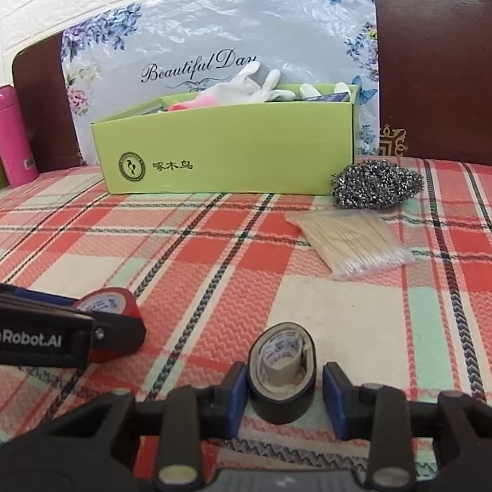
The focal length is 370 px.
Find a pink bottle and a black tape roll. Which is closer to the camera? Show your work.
Pink bottle: pixel (8, 136), depth: about 47.5 cm
Black tape roll: pixel (281, 379), depth: about 13.8 cm
Depths: 13.8 < 47.5
Closer: black tape roll
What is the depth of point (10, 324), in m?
0.085
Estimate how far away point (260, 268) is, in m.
0.246
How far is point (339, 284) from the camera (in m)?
0.229
